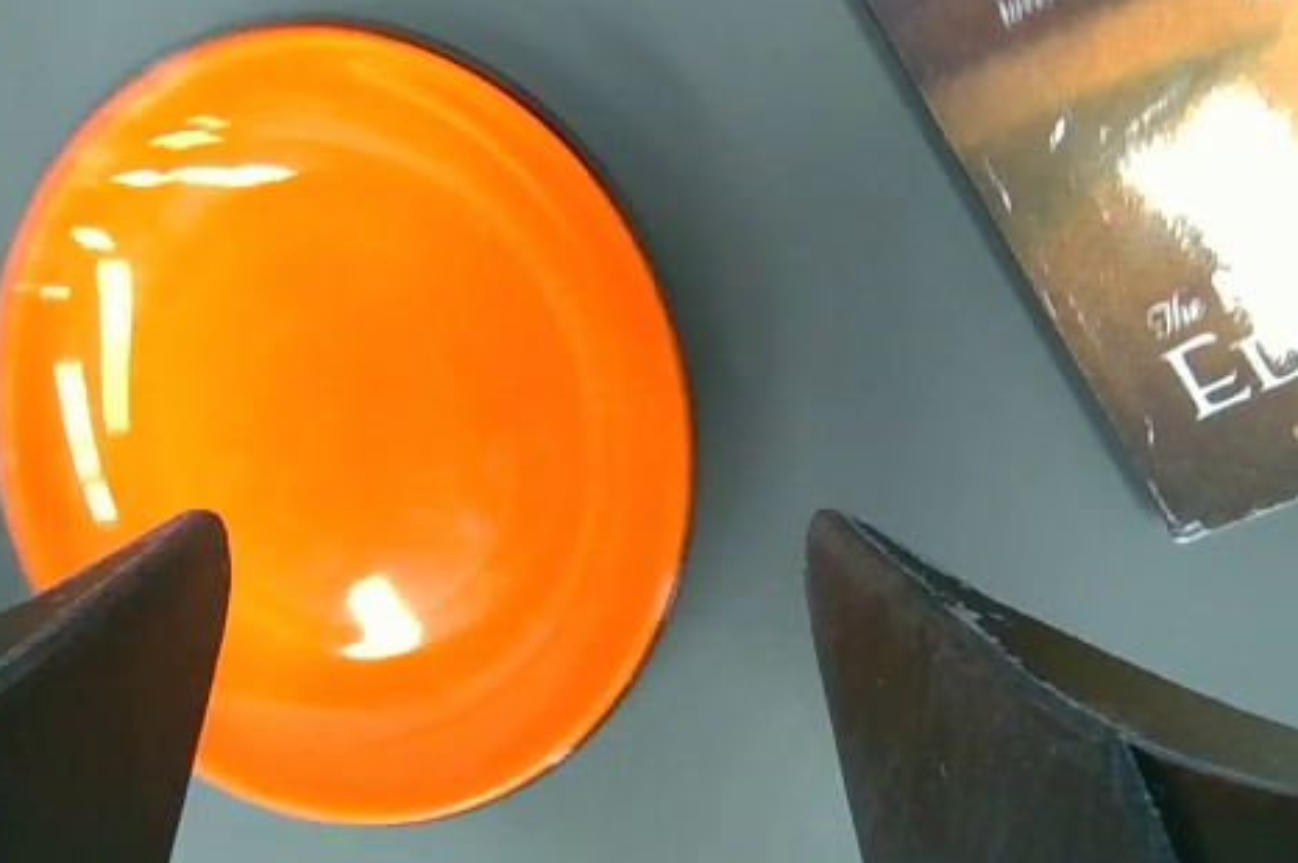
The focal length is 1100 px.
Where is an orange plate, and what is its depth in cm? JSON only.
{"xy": [324, 299], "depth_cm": 21.8}
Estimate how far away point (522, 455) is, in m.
0.206
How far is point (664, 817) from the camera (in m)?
0.215
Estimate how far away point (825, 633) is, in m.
0.142
